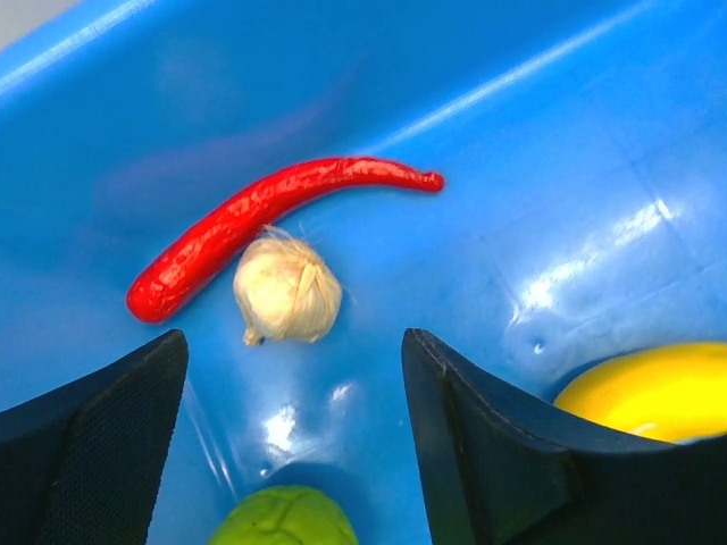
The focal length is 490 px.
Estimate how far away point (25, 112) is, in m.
0.151
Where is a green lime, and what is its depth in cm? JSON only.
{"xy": [284, 516], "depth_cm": 18.8}
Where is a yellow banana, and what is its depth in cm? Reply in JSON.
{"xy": [679, 392], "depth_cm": 17.5}
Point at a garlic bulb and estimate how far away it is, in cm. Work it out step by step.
Pixel: (287, 294)
Edge pixels: (234, 288), (339, 284)
Span in the image = √((339 - 234)² + (288 - 284)²) = 105 px
True span ≈ 4.5 cm
Depth = focal length · true span / span in the image = 490 · 4.5 / 105 = 21.0 cm
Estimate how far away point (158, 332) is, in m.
0.251
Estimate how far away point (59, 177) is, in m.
0.182
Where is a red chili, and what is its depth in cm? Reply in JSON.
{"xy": [198, 256], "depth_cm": 22.9}
